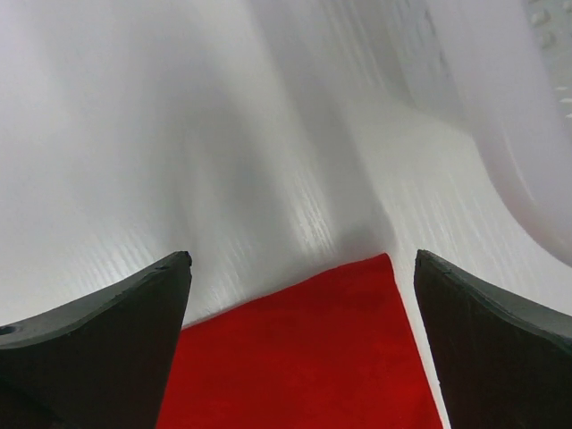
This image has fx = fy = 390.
- i need the depth for the spot at pixel (111,121)
- ~15.3 centimeters
- The spot at pixel (111,121) to the spot at pixel (347,374), how far?
- ~14.6 centimeters
- How far is the spot at pixel (346,206) from the spot at pixel (304,264)?
- ~3.1 centimeters
- distance from camera to the spot at pixel (346,206)?
- ~16.5 centimeters
